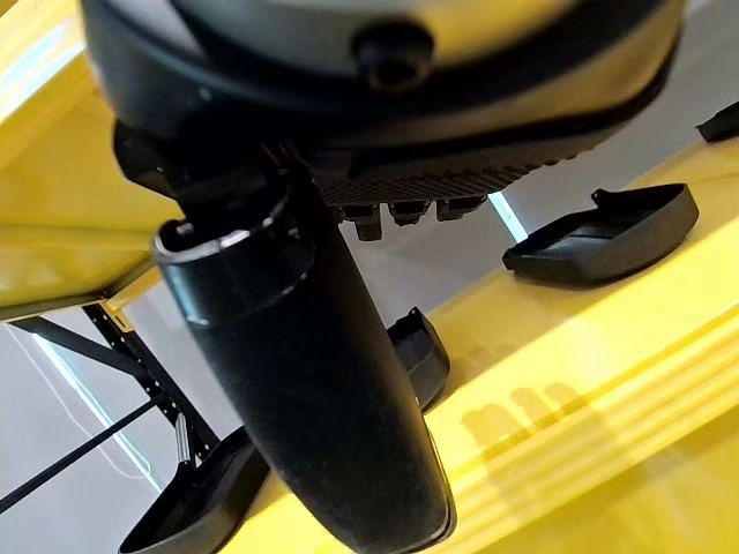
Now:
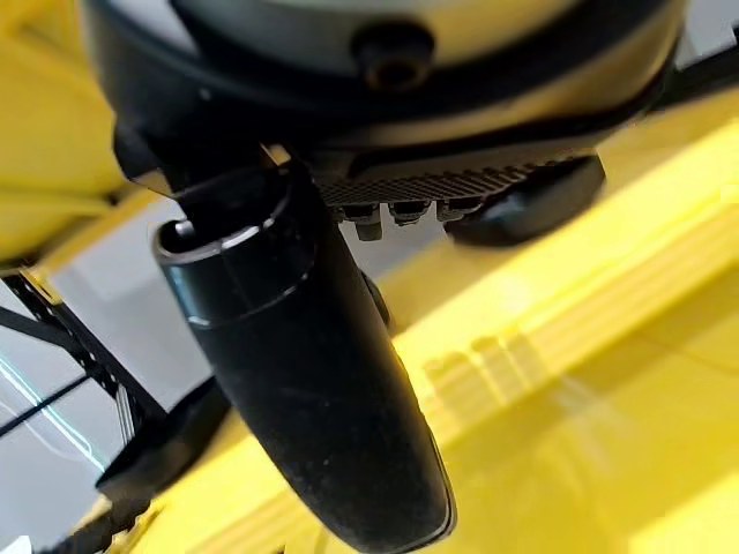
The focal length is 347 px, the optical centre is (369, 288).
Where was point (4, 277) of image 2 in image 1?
[84, 307]
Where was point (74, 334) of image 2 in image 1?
[142, 361]
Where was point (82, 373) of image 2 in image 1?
[148, 400]
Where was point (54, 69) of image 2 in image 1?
hidden
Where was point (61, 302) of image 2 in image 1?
[132, 331]
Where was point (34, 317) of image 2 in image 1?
[108, 345]
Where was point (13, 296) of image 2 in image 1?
[91, 324]
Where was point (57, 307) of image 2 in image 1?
[129, 336]
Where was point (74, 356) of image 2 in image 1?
[141, 383]
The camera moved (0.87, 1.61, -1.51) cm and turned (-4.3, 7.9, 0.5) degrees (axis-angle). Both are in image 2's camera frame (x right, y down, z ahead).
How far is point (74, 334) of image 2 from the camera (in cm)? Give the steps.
Match in image 1: (142, 361)
Lens distortion: small
Corrected for the turn = (142, 361) rotated by (4.3, -7.9, -0.5) degrees = (71, 343)
Disparity in y = 343 - 334 = 9 px, too small to triangulate
Estimated depth ≈ 63.6 cm
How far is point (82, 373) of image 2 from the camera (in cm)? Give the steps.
Match in image 1: (148, 400)
Lens distortion: small
Corrected for the turn = (148, 400) rotated by (4.3, -7.9, -0.5) degrees = (81, 384)
Disparity in y = 384 - 373 = 11 px
Pixels from centre = 384 - 288 = 96 px
Depth = (focal length · move down - pixels from centre · move ahead) / disparity = (347 · 1.61 - 96 · (-1.51)) / 11 = (558.67 - (-144.96)) / 11 = 703.63 / 11 = 64.0 cm
